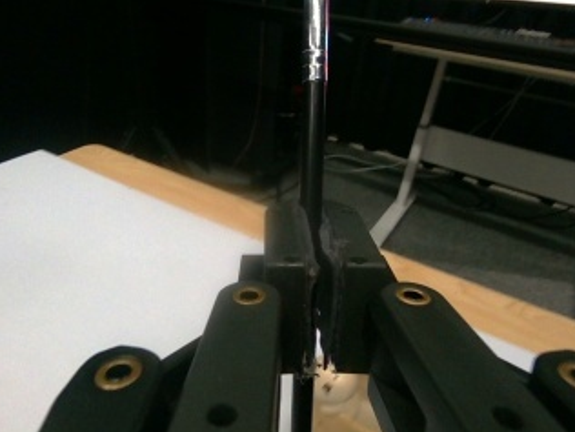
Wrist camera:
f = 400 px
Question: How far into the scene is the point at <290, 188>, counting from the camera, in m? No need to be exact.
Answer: 1.8 m

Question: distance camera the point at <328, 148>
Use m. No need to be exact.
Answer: 2.3 m

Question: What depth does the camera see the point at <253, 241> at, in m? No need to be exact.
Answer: 0.5 m

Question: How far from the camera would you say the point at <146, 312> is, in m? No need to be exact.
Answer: 0.4 m

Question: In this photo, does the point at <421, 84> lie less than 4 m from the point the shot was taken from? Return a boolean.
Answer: True

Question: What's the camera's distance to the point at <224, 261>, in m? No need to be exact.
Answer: 0.4 m

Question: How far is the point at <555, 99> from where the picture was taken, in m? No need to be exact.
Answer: 1.5 m

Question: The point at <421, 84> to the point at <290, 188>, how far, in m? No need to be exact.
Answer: 0.8 m

